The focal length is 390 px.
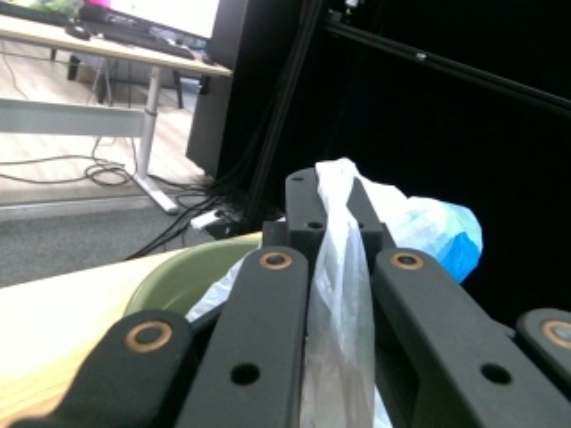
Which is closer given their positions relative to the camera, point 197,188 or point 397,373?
point 397,373

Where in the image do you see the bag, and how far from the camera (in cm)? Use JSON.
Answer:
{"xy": [338, 295], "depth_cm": 8.2}

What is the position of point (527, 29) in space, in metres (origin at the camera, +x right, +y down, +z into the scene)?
(0.676, -0.517, 1.054)

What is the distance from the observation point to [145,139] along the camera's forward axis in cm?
201.7

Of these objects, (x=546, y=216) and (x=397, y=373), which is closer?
(x=397, y=373)

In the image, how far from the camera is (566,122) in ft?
3.282

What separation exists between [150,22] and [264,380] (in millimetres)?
1927

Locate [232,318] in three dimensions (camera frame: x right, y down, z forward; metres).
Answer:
(-0.008, 0.017, 0.062)

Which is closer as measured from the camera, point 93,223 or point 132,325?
point 132,325

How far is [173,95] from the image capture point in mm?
3643

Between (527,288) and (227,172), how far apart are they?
56.15 inches

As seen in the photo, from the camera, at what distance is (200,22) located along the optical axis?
1825 millimetres

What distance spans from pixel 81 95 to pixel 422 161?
2820 millimetres

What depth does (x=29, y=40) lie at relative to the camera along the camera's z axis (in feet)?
3.844

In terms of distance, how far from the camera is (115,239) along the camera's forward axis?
5.366 ft

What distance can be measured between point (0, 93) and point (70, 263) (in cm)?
187.5

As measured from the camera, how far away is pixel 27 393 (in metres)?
0.350

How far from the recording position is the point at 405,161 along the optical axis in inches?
53.73
